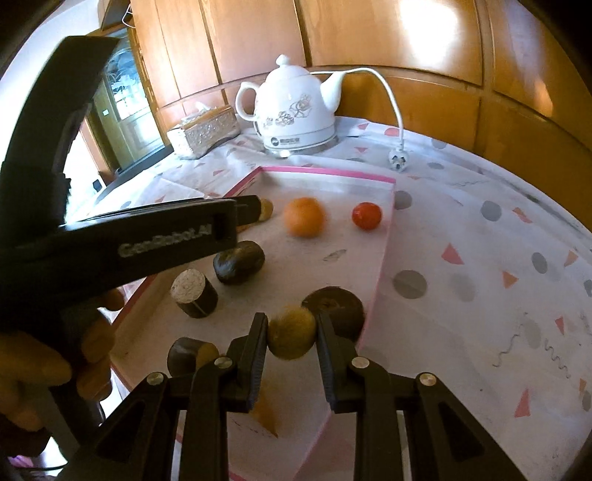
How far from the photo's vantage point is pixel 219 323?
6.77 inches

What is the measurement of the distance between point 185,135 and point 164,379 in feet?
1.800

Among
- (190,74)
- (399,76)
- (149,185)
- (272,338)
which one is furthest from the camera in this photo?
(190,74)

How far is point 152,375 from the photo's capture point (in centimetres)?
6.4

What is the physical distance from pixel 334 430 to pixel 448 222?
23.0 centimetres

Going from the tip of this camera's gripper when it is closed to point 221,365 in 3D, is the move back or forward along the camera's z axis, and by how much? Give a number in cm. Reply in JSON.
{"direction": "back", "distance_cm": 5.4}

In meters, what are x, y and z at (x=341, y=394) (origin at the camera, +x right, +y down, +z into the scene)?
(0.017, 0.046, 0.066)

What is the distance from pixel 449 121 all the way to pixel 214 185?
1.443ft

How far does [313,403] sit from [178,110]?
48.82 inches

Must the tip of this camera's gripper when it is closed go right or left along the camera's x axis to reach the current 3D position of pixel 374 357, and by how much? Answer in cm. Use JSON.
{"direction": "right", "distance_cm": 5.6}

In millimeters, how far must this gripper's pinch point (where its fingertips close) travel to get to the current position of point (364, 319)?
46

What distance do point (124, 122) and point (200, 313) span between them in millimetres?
4148

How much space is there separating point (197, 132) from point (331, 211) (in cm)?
43.3

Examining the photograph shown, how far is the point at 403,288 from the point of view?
0.169 m

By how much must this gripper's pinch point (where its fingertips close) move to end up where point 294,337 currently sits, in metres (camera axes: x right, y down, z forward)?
(0.001, 0.001, -0.026)

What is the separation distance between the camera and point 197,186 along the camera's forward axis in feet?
1.211

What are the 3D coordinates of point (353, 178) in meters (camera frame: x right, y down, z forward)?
(0.074, -0.094, 0.250)

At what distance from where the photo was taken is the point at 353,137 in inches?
16.04

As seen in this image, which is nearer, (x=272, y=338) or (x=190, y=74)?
(x=272, y=338)

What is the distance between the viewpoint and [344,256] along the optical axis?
7.83 inches

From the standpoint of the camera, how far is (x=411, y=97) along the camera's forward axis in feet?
0.988

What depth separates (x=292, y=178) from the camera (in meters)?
0.286

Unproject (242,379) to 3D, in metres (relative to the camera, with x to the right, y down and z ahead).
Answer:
(-0.017, 0.043, 0.071)

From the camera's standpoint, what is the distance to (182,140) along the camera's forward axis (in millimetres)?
466

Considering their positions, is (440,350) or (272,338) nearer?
(272,338)

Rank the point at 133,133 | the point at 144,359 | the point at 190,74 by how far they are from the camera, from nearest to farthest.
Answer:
1. the point at 144,359
2. the point at 190,74
3. the point at 133,133

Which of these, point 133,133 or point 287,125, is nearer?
point 287,125
